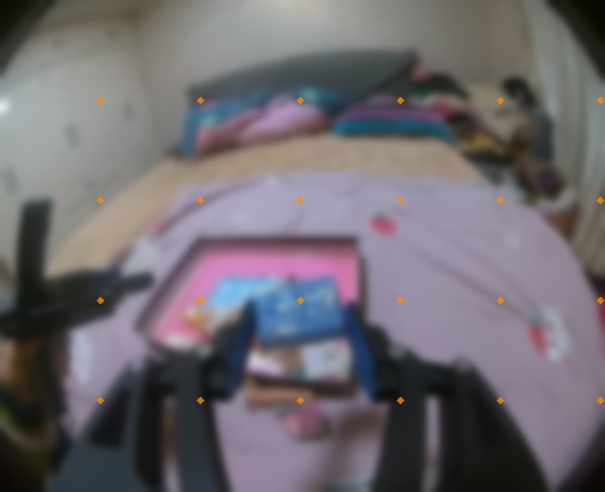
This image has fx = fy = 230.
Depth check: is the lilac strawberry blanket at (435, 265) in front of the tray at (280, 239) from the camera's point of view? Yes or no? Yes.
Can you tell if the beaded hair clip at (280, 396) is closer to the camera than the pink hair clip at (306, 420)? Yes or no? No.
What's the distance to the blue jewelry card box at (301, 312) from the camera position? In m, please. 0.106 meters.
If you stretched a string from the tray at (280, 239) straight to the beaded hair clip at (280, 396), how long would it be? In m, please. 0.251 meters.
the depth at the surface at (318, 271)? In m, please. 0.359 meters.
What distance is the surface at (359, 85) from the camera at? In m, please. 1.508 meters.
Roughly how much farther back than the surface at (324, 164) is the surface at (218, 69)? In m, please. 0.957 meters.
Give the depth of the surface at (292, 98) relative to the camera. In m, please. 1.150 meters.
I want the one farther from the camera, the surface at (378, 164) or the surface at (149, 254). The surface at (378, 164).
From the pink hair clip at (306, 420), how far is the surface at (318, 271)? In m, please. 0.227 meters.
